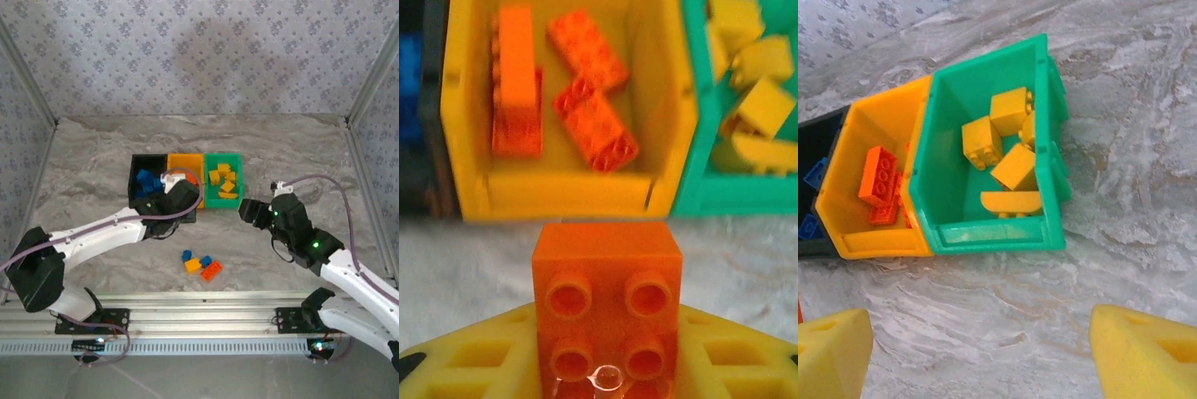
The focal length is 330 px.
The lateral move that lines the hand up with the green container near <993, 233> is 0.5 inches to the right.
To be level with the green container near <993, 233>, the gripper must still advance 6.2 inches.
